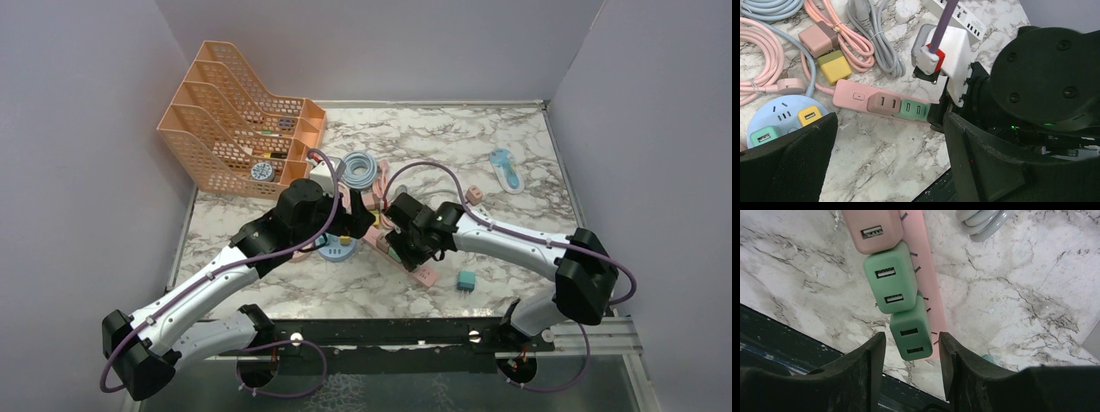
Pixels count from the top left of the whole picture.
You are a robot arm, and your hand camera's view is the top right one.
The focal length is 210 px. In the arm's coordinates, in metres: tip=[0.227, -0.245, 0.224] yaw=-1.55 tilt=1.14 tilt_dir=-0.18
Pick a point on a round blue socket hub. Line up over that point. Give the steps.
Round blue socket hub: pixel (782, 113)
Going straight down, the gripper lands at: (842, 128)
Offset right in the image: about -0.086 m
Offset up in the image: about 0.020 m
Image right, in the arm's axes = (cos(yaw), sin(yaw)) = (cos(-1.55), sin(-1.55)) = (0.021, -1.000)
Image up, in the arm's axes = (-sin(yaw), cos(yaw)) = (1.000, 0.021)
Move = offset right * image right + offset up * image up = -0.086 * (0.021, -1.000) + 0.020 * (1.000, 0.021) = (0.018, 0.086) m
New position = tip + move = (0.227, -0.245) + (0.018, 0.086) = (0.245, -0.159) m
Distance to move = sqrt(0.018^2 + 0.086^2) = 0.088 m
Lined up already (within 0.02 m)? 0.088 >= 0.02, so no
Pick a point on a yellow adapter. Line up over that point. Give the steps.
Yellow adapter: pixel (810, 114)
Going straight down, the gripper lands at: (842, 128)
Offset right in the image: about -0.051 m
Offset up in the image: about 0.014 m
Image right, in the arm's axes = (cos(yaw), sin(yaw)) = (cos(-1.55), sin(-1.55)) = (0.021, -1.000)
Image up, in the arm's axes = (-sin(yaw), cos(yaw)) = (1.000, 0.021)
Move = offset right * image right + offset up * image up = -0.051 * (0.021, -1.000) + 0.014 * (1.000, 0.021) = (0.013, 0.051) m
New position = tip + move = (0.227, -0.245) + (0.013, 0.051) = (0.240, -0.194) m
Distance to move = sqrt(0.013^2 + 0.051^2) = 0.053 m
Lined up already (within 0.02 m)? 0.053 >= 0.02, so no
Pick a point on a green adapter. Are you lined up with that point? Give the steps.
Green adapter: pixel (763, 136)
Going straight down, the gripper lands at: (842, 128)
Offset right in the image: about -0.098 m
Offset up in the image: about -0.013 m
Image right, in the arm's axes = (cos(yaw), sin(yaw)) = (cos(-1.55), sin(-1.55)) = (0.021, -1.000)
Image up, in the arm's axes = (-sin(yaw), cos(yaw)) = (1.000, 0.021)
Move = offset right * image right + offset up * image up = -0.098 * (0.021, -1.000) + (-0.013) * (1.000, 0.021) = (-0.015, 0.098) m
New position = tip + move = (0.227, -0.245) + (-0.015, 0.098) = (0.212, -0.147) m
Distance to move = sqrt((-0.015)^2 + 0.098^2) = 0.099 m
Lined up (within 0.02 m)? 0.099 >= 0.02, so no
